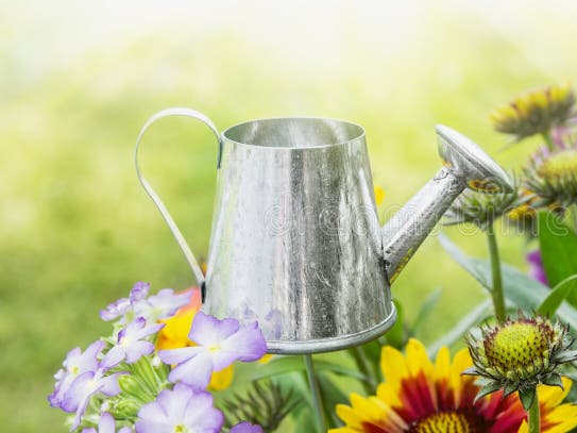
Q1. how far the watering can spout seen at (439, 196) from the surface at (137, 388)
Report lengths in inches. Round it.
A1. 4 inches

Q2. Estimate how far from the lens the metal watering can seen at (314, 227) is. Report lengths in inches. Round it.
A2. 15 inches

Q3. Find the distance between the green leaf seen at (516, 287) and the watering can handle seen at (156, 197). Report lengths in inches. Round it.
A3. 6 inches

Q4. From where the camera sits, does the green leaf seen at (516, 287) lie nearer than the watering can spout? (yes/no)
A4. No

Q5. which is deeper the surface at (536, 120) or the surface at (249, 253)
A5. The surface at (536, 120)

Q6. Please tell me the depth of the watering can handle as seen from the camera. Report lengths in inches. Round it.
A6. 16 inches

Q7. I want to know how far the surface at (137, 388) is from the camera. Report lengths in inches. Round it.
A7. 15 inches

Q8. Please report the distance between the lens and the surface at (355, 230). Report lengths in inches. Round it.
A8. 16 inches

